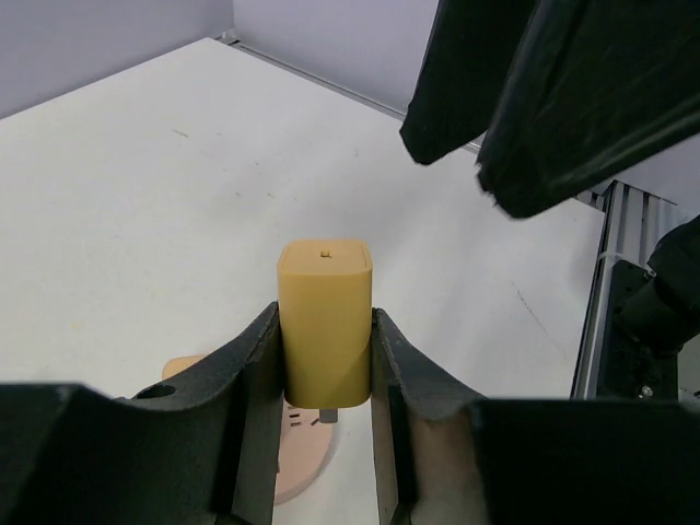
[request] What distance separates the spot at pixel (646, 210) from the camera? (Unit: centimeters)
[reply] 61.3
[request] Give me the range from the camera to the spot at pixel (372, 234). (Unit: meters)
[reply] 0.489
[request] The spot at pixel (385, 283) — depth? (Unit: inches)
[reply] 17.5
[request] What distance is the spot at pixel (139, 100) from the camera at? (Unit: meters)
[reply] 0.580
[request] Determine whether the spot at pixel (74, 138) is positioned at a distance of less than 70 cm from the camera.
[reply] yep
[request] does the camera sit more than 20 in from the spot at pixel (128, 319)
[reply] nope
